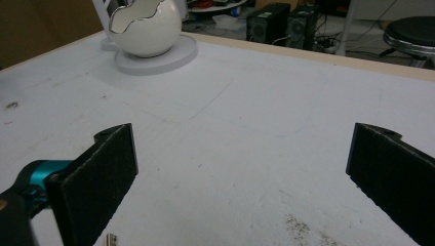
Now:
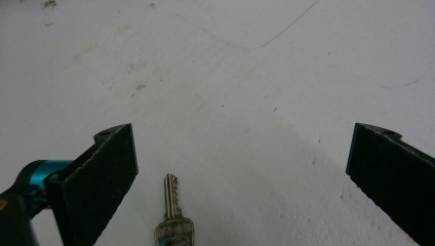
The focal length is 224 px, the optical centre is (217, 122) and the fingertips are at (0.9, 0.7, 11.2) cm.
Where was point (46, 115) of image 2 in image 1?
out of view
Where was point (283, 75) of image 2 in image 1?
[206, 138]
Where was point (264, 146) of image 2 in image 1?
[190, 196]
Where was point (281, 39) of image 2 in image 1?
[205, 112]
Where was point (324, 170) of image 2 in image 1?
[237, 207]
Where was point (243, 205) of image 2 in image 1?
out of view
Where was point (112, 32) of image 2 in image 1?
[67, 122]
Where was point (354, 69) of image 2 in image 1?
[258, 126]
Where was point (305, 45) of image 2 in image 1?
[223, 114]
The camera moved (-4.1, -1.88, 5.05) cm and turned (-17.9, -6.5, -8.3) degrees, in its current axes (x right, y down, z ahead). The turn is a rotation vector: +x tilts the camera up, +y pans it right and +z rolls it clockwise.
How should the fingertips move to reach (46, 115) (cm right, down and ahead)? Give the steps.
Match in image 1: out of view, so can't triangulate
Estimated depth ≈ 20.7 cm
Right of the camera ≈ -16.0 cm
Down from the camera ≈ -0.7 cm
From the fingertips = (right, down, depth) - fingertips = (-16.0, -0.7, 20.7) - (0.9, 0.7, 11.2) = (-16.9, -1.4, 9.5) cm
Would closing now pinch that exact spot? no
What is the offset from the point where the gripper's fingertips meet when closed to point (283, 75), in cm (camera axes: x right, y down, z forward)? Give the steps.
Match in image 1: (206, 138)
Lens distortion: small
With the camera's turn undone = (206, 138) rotated by (17.9, 6.5, 8.3) degrees = (235, 67)
Parallax in x = 235 - 283 = -48 px
Pixels from centre = 235 - 217 = 18 px
Depth = (focal length · move right - pixels from centre · move ahead) / parallax = (224 · (-4.1) - 18 · 5.05) / (-48) = (-918.4 - 90.9) / (-48) = -1009.3 / (-48) = 21.0 cm
Right of the camera = (x - centre x) · depth / focal length = (283 - 217) · 21.0 / 224 = 6.2 cm
Down from the camera = (y - centre y) · depth / focal length = (75 - 122) · 21.0 / 224 = -4.4 cm
From the fingertips = (right, down, depth) - fingertips = (6.2, -4.4, 21.0) - (0.9, 0.7, 11.2) = (5.3, -5.1, 9.8) cm
Would closing now pinch that exact spot? no
